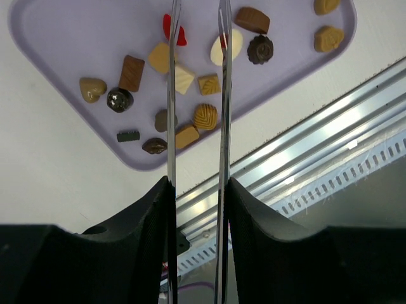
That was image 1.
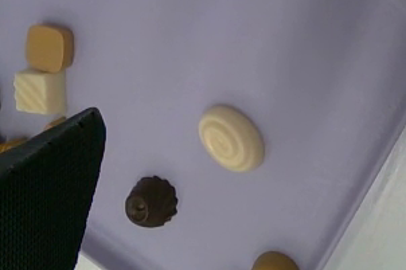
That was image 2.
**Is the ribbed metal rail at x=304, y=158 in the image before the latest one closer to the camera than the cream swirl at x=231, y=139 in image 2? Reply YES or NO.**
NO.

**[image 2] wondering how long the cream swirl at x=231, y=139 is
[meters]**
0.038

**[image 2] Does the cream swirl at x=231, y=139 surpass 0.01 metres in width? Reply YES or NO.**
YES.

